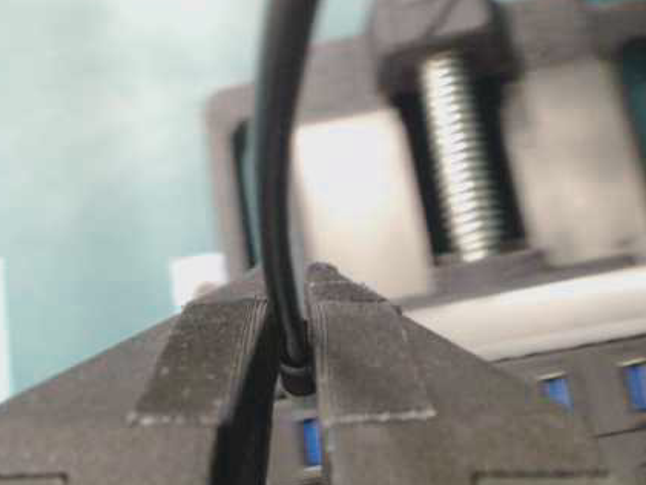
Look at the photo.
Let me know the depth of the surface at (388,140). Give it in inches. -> 11.9 in
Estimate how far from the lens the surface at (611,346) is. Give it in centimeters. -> 24.8 cm
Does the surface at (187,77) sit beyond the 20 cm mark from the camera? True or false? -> True
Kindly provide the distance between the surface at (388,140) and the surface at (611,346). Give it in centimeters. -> 9.4 cm
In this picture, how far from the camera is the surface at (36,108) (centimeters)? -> 35.7 cm
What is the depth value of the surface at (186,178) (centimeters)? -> 34.0 cm
